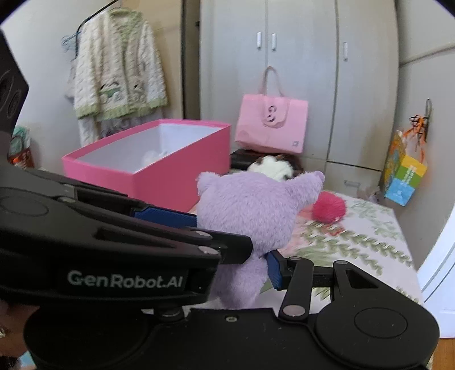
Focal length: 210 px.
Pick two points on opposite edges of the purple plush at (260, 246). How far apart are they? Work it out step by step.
Physical size ≈ 7.7 cm
Opposite edges: (260, 173), (261, 288)
Size in the image = sqrt((261 - 260)^2 + (288 - 173)^2) = 115 px
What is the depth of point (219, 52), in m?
0.882
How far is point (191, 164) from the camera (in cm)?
31.7
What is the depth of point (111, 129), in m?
1.357
